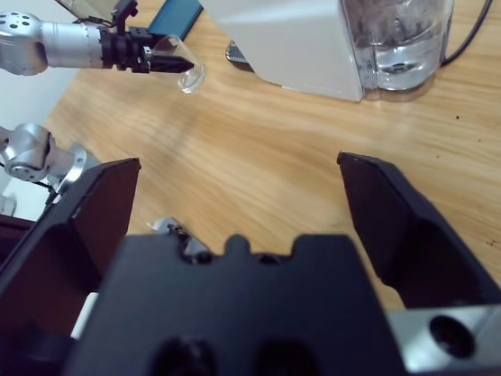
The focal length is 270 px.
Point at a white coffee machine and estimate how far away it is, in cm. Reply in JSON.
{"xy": [340, 20], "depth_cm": 23.9}
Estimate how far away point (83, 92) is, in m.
0.814
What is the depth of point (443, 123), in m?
0.288
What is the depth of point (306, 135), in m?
0.368
